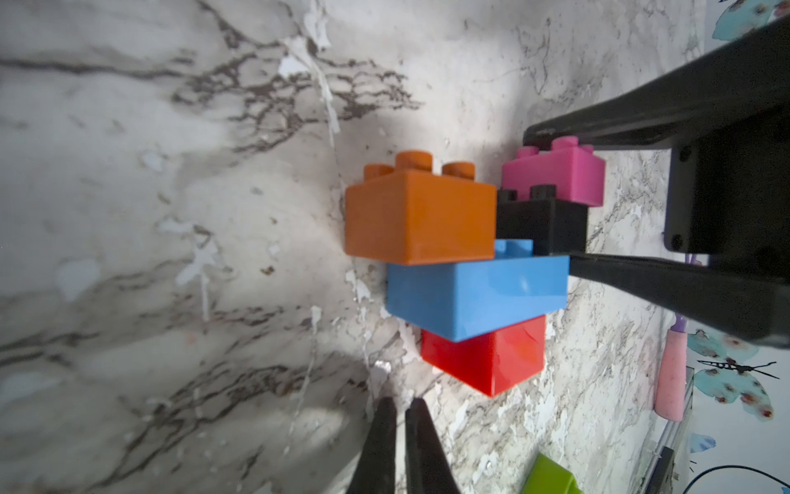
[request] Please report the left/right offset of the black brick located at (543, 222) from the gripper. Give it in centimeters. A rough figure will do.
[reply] 5 centimeters right
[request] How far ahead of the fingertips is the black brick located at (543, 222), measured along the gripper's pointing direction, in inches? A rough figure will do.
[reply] 1 inch
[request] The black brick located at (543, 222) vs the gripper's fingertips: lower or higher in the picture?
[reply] higher
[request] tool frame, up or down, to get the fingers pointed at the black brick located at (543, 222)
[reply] up
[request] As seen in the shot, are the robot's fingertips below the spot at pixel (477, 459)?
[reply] no
